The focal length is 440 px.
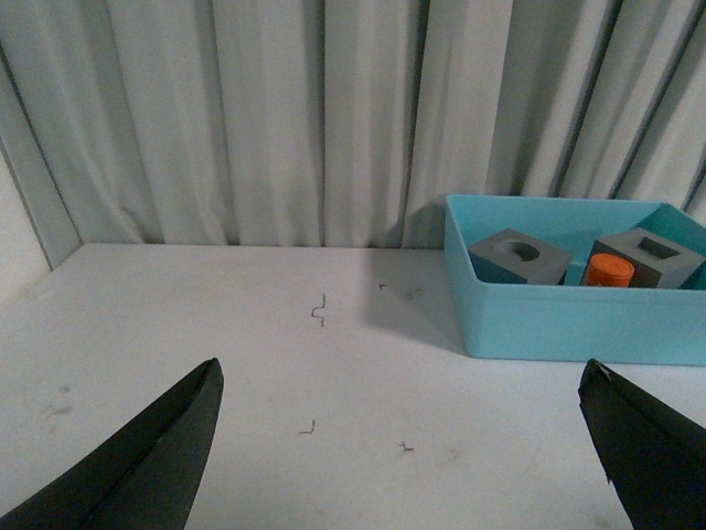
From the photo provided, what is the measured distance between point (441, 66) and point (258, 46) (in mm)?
220

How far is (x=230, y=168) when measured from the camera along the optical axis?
0.610 m

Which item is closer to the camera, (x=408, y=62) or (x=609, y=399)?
(x=609, y=399)

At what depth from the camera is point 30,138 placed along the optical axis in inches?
22.80

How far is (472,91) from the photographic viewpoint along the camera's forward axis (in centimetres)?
54.2

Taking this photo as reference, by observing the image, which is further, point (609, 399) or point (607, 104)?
point (607, 104)

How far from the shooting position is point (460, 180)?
0.616 m

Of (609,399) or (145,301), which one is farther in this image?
(145,301)

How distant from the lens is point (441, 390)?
0.445 m

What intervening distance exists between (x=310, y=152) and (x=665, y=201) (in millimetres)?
517

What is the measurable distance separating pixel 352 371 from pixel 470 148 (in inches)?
13.24

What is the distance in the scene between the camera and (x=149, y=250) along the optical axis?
0.685 m

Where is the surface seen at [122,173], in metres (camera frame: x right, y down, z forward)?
(-0.328, -0.139, 0.624)

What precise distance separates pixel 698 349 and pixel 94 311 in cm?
69.5

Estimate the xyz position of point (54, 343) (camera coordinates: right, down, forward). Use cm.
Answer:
(-34.1, 8.2, 49.9)

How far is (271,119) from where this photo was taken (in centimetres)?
57.0

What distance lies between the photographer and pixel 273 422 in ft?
1.344

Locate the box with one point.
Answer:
(574, 320)
